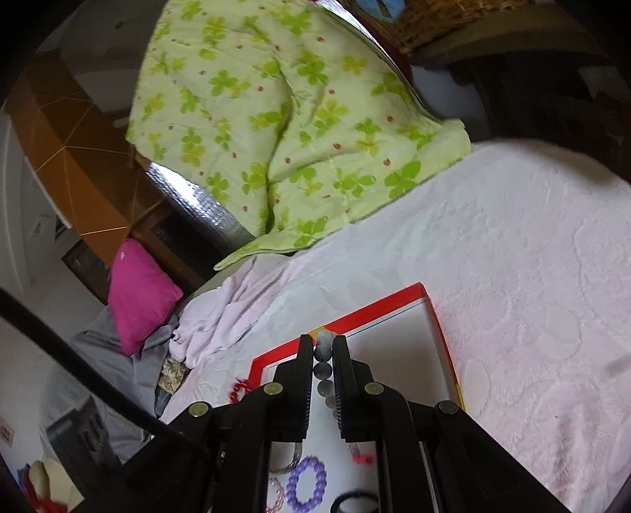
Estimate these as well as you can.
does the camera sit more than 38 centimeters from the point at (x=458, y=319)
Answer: nope
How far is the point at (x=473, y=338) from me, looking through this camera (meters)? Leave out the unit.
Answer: 0.189
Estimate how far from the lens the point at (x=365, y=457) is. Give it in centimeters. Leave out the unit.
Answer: 16.9
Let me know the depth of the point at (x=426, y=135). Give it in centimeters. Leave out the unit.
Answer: 50.8
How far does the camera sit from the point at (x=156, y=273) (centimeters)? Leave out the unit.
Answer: 73.0
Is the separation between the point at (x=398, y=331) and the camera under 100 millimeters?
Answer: nope
